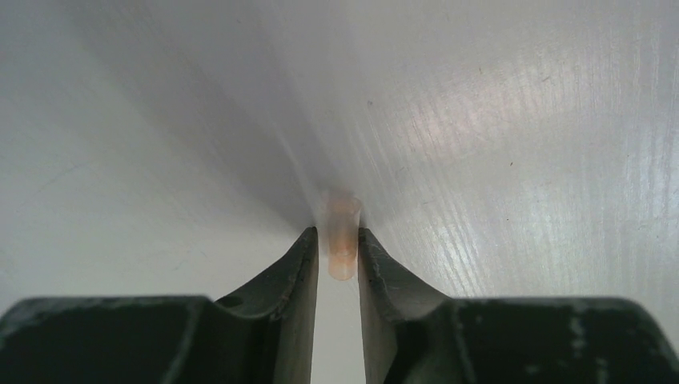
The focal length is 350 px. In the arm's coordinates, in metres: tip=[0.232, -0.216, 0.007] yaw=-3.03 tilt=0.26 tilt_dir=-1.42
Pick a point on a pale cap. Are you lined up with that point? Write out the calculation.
Pale cap: at (342, 236)
Where the gripper would land: (337, 233)
Error right in the picture ≈ 0.002 m
Error up in the picture ≈ -0.001 m
Picture right, in the arm's axes = (cos(yaw), sin(yaw)) = (cos(-3.03), sin(-3.03)) = (-0.994, -0.111)
Picture up, in the arm's axes = (-sin(yaw), cos(yaw)) = (0.111, -0.994)
Move = error right × picture right + error up × picture up = 0.002 × (-0.994, -0.111) + (-0.001) × (0.111, -0.994) = (-0.002, 0.001) m
Target = tip + move = (0.232, -0.216) + (-0.002, 0.001) = (0.230, -0.215) m
Length of the move = √((-0.002)² + 0.001²) = 0.002 m
Lined up (within 0.02 m)? 0.002 < 0.02, so yes
